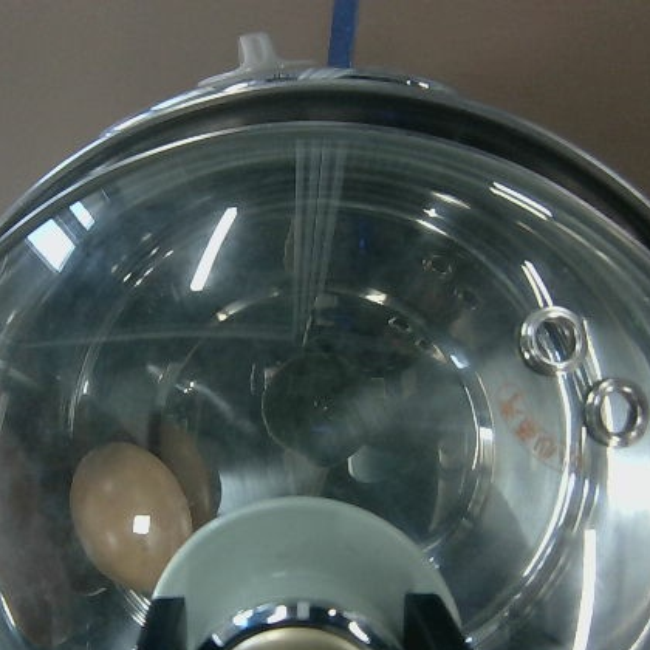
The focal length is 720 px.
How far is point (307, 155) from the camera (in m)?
0.20
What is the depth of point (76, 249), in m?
0.20
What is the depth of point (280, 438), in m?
0.29
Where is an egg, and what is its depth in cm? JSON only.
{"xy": [130, 509], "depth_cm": 25.9}
